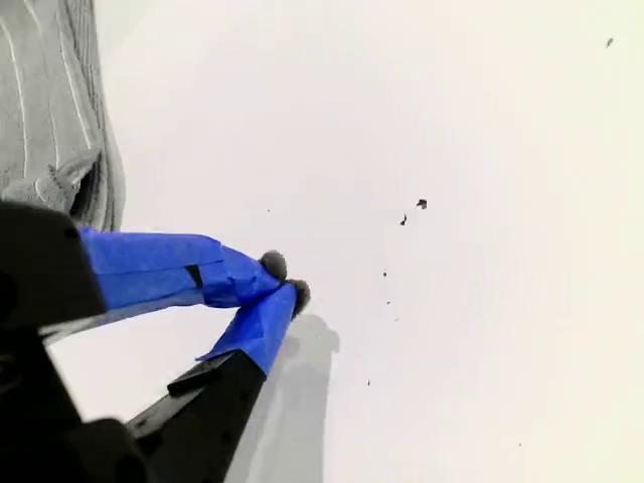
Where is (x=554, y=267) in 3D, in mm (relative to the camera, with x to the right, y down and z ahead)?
(65, 8, 129)

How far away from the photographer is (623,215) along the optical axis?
4.94 inches

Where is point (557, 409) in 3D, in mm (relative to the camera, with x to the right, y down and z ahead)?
(61, 44, 119)

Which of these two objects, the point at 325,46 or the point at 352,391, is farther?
the point at 325,46

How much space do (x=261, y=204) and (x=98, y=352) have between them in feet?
0.33

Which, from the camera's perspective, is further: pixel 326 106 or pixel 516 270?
pixel 326 106

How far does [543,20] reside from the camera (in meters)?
0.15

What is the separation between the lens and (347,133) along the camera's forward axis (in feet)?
0.58

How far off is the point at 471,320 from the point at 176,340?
0.12 metres

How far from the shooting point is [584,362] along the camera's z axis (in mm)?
120

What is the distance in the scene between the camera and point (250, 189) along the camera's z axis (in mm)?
193

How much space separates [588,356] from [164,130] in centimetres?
20.7

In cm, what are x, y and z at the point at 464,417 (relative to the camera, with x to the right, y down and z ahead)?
(3.9, 4.9, 12.8)

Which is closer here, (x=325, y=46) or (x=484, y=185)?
(x=484, y=185)

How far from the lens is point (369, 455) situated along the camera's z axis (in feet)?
0.44

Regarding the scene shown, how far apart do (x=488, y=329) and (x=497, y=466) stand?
0.04 metres

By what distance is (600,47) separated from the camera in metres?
0.14

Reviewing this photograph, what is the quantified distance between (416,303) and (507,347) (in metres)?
0.03

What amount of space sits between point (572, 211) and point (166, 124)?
0.624 ft

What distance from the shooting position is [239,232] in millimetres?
188

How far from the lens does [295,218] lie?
17.6cm
